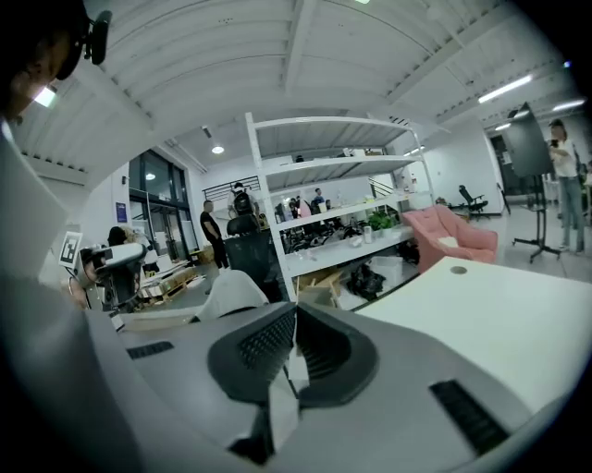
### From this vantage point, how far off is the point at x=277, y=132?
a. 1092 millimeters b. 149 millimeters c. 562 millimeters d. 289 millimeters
a

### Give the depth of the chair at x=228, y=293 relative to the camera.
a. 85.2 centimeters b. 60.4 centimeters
a

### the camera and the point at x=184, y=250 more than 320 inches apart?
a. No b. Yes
a

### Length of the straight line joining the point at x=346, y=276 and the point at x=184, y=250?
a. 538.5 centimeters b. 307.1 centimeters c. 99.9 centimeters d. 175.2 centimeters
a

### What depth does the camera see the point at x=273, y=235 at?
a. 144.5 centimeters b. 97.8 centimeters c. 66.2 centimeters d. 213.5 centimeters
b

